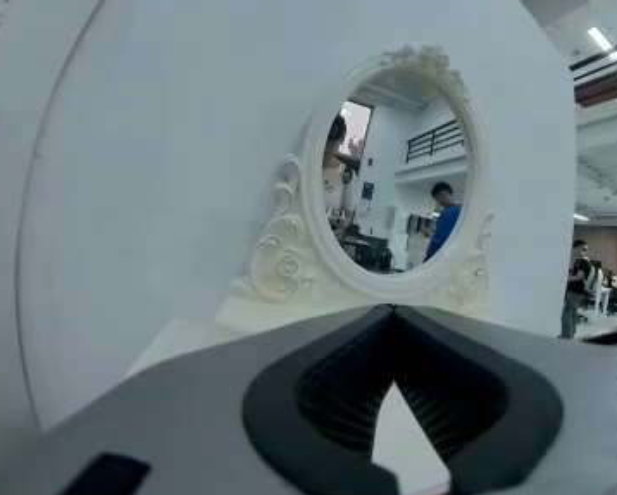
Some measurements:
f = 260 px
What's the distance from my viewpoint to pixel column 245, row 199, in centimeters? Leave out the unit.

61.9

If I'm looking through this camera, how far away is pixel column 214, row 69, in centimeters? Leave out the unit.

56.0

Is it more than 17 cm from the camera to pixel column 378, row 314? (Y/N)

N.

